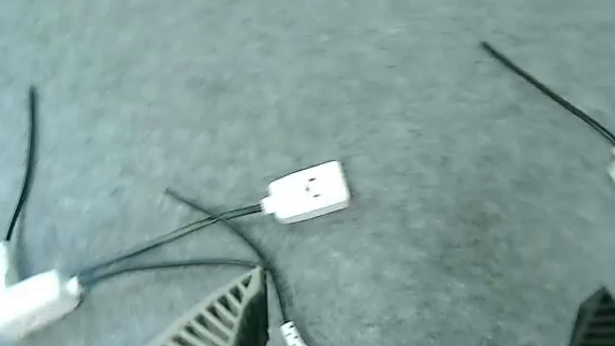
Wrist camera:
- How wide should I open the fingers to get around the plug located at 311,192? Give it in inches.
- 1.3 in
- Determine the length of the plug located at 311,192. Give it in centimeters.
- 6.0 cm
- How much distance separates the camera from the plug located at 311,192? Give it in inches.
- 12.6 in
